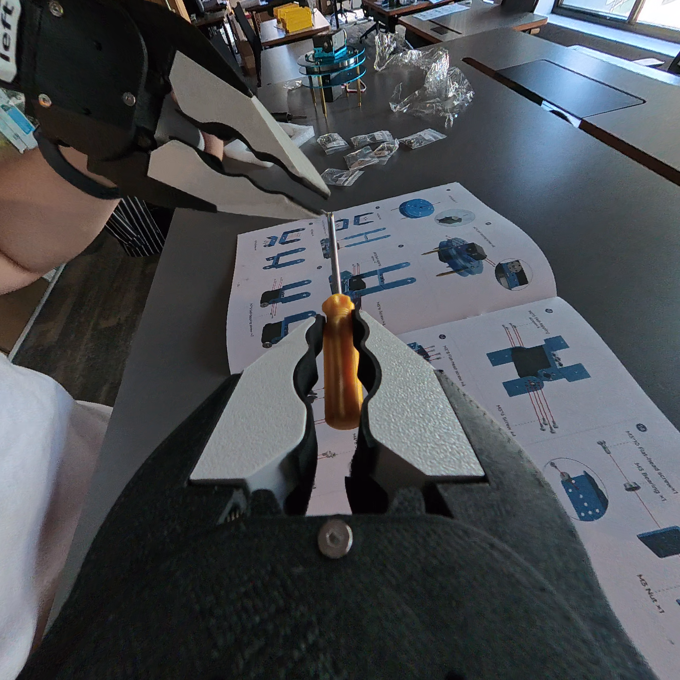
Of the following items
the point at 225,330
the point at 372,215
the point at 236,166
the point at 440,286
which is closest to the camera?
the point at 440,286

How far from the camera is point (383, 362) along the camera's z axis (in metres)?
0.098

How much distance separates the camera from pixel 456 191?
34.9cm

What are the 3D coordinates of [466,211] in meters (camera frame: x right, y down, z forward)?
(0.139, -0.141, 0.313)

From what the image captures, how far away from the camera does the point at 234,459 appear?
2.67 inches

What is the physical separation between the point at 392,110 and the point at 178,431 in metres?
0.635

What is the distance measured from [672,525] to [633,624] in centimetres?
5.5

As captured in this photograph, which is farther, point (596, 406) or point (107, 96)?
point (596, 406)

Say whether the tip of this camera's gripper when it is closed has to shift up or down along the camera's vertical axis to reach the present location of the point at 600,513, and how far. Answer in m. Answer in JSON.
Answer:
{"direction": "down", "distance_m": 0.109}

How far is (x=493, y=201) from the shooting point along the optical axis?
0.328 metres

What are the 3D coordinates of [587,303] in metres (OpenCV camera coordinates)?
(0.204, -0.030, 0.235)

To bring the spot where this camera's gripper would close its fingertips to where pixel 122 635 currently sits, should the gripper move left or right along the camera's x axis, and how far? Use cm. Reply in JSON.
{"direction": "left", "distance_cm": 2.9}

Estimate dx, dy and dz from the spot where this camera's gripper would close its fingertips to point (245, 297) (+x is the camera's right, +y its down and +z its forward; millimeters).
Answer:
(-92, -29, 131)

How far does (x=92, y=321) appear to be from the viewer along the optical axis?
2.090 metres

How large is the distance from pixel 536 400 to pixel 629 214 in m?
0.243

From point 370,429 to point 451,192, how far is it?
36.4 centimetres

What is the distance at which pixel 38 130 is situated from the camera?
0.643ft

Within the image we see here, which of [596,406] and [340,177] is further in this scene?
[340,177]

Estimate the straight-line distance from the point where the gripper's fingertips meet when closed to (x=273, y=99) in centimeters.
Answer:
74.1

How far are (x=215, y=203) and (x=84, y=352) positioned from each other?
7.891 ft

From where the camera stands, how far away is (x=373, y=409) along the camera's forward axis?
80 millimetres

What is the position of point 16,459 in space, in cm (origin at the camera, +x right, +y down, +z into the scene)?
(-22.7, 8.3, 20.0)

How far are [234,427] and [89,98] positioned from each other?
0.649ft

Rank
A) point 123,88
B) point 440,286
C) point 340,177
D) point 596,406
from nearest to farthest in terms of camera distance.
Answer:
1. point 123,88
2. point 596,406
3. point 440,286
4. point 340,177

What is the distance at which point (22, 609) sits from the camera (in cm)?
16.4

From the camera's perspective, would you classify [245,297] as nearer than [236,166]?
Yes

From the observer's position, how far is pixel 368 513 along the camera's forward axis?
0.174 m
